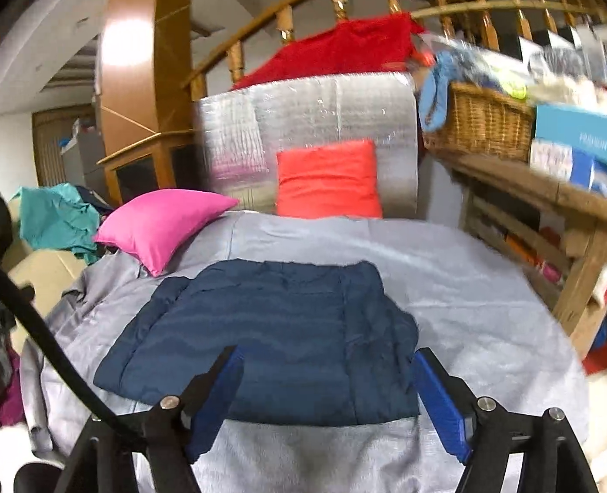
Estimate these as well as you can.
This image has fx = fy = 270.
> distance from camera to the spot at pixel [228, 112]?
105.7 cm
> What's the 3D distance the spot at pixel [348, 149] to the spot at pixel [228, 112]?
55.7 cm
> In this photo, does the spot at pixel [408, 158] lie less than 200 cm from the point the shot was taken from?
Yes
